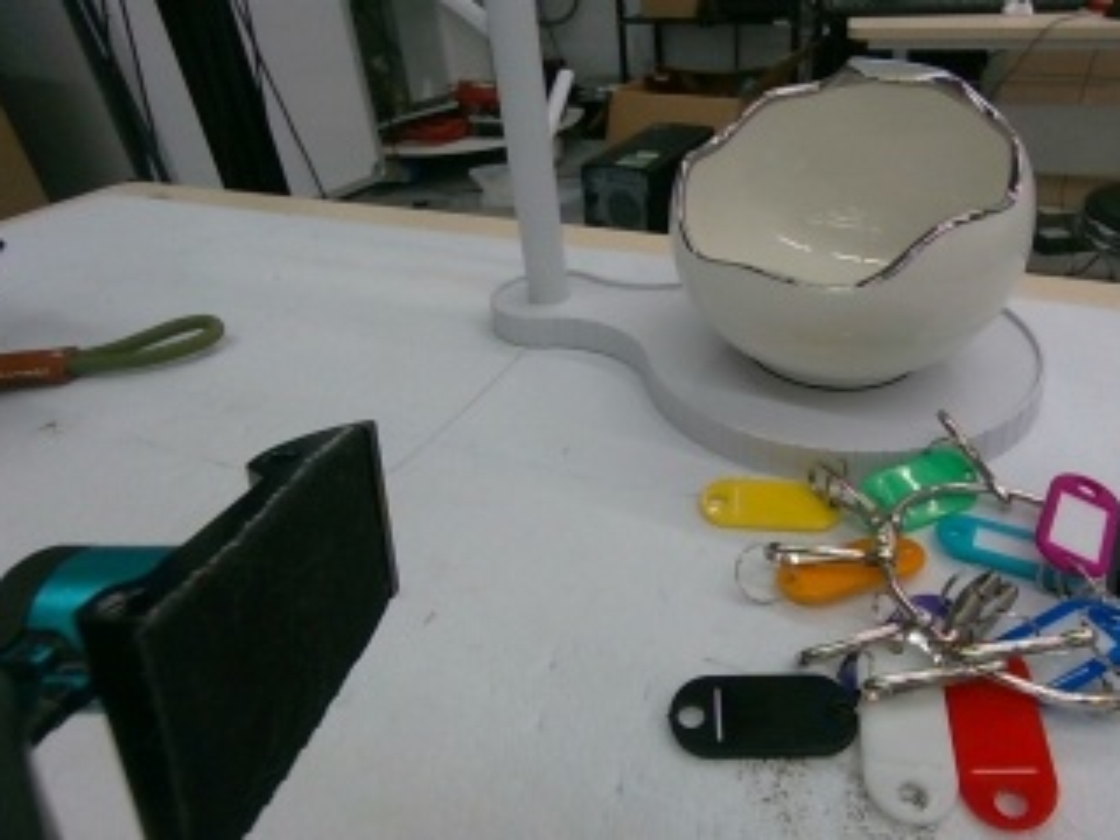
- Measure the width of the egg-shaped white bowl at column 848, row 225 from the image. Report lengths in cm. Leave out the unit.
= 12.9
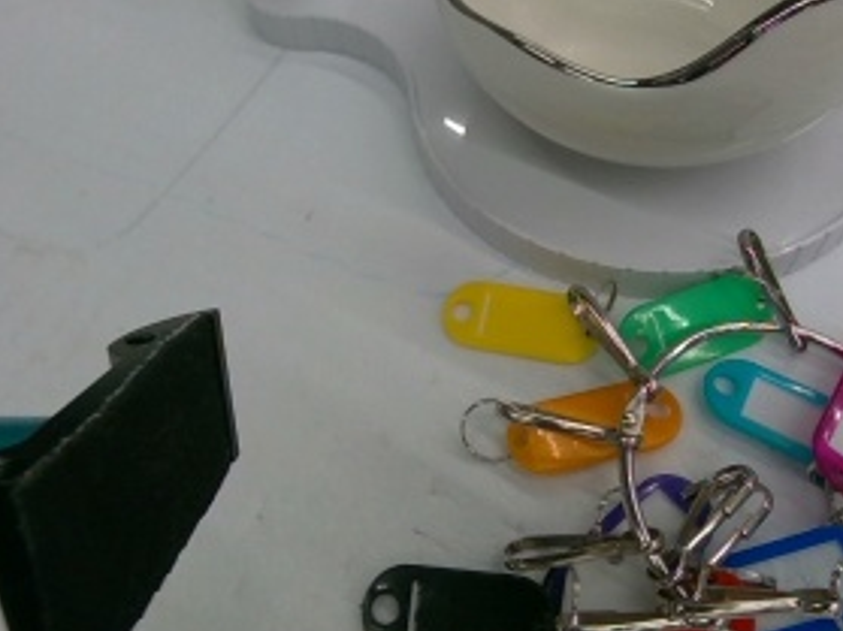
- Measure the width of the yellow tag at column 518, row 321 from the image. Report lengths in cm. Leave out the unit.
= 2.1
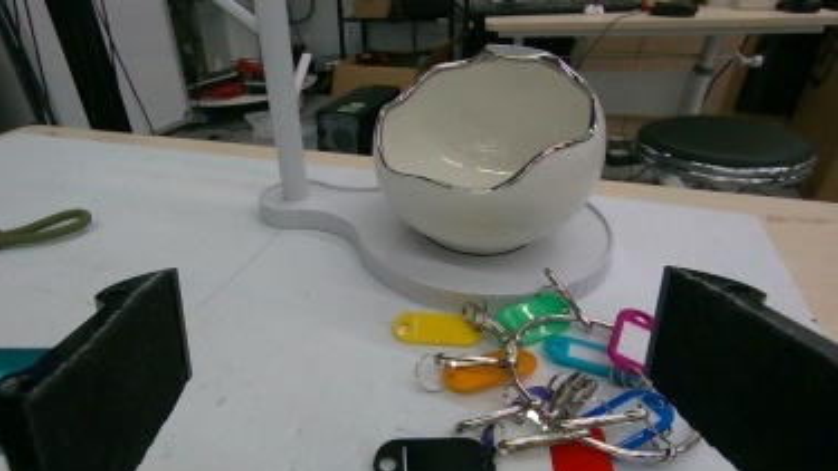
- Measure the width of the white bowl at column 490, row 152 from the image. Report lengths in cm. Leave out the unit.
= 12.3
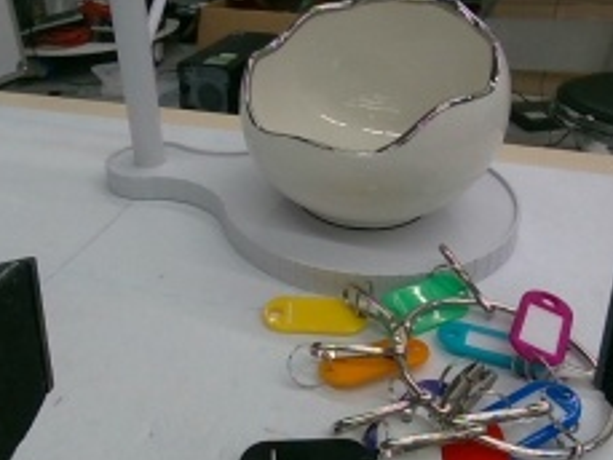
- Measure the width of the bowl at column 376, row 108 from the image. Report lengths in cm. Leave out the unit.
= 12.6
